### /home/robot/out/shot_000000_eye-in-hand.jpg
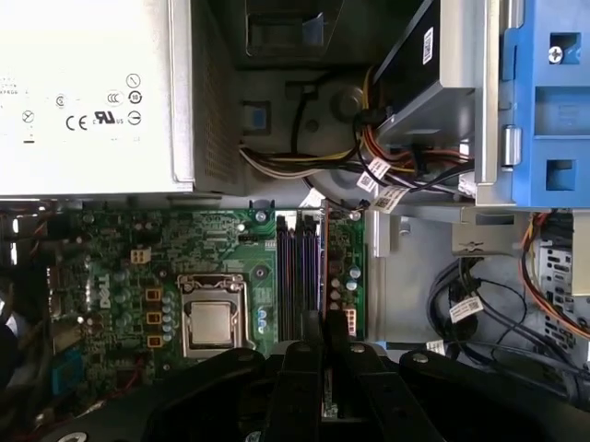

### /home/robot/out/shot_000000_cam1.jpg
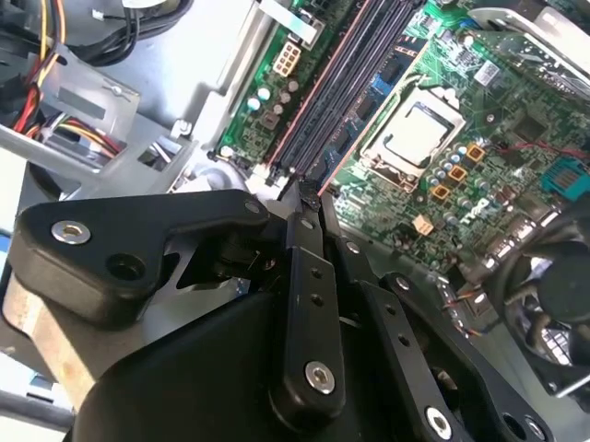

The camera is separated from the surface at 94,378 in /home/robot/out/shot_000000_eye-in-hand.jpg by 11.3 in.
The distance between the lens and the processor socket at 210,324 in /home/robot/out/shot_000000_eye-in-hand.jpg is 11.0 in.
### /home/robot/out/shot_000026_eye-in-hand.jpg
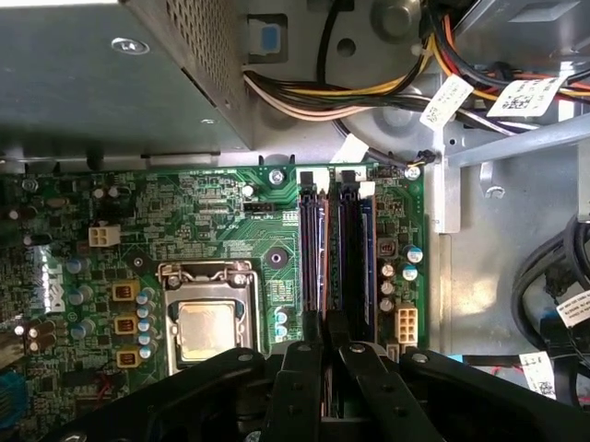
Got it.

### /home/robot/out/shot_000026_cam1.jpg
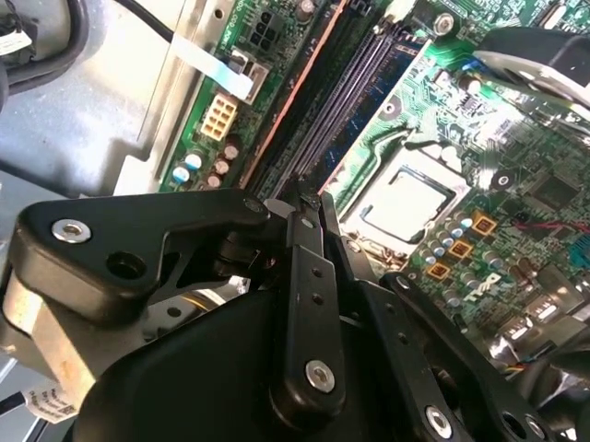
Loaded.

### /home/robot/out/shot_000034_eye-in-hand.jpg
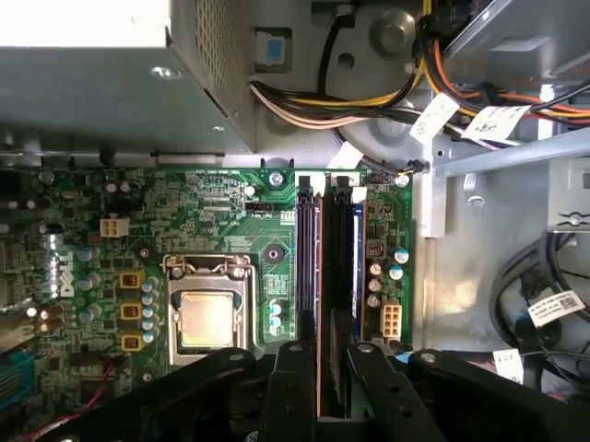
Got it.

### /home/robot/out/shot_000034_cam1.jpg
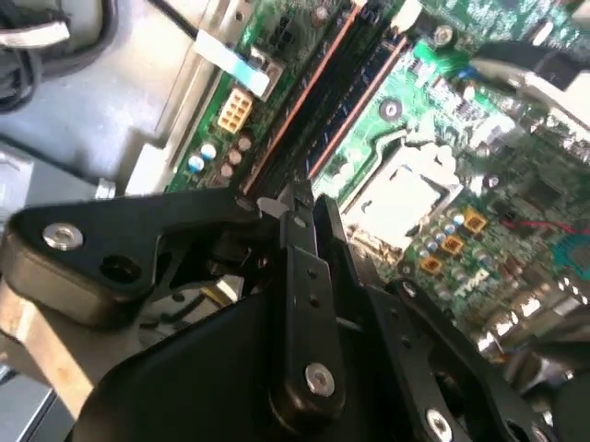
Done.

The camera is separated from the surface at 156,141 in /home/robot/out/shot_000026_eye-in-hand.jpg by 6.4 in.
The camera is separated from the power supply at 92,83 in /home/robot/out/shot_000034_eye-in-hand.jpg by 3.4 in.
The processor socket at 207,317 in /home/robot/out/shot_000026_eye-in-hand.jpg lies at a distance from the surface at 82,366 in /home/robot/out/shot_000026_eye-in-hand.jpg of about 3.1 in.
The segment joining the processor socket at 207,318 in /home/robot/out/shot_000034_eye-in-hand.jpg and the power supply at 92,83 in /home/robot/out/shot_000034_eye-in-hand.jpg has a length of 5.9 in.
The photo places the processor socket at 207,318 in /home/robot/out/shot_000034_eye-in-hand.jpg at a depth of 8.2 in.
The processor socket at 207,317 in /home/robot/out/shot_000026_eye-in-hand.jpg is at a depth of 7.6 in.
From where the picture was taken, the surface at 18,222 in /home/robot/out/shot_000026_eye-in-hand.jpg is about 7.6 in away.
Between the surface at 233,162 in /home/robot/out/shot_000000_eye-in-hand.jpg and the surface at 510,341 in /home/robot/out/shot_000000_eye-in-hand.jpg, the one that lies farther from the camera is the surface at 510,341 in /home/robot/out/shot_000000_eye-in-hand.jpg.
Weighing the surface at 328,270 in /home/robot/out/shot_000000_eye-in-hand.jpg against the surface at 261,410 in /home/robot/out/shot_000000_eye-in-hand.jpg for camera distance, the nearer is the surface at 261,410 in /home/robot/out/shot_000000_eye-in-hand.jpg.
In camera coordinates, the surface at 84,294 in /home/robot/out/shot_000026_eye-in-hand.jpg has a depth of 7.7 in.
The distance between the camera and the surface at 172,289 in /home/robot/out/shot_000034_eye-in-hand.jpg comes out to 8.2 in.
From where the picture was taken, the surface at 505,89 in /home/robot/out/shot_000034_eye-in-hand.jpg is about 8.1 in away.
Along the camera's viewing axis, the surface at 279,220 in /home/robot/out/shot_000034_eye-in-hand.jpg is 8.3 in out.
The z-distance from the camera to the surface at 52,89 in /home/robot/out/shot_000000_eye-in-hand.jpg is 5.2 in.
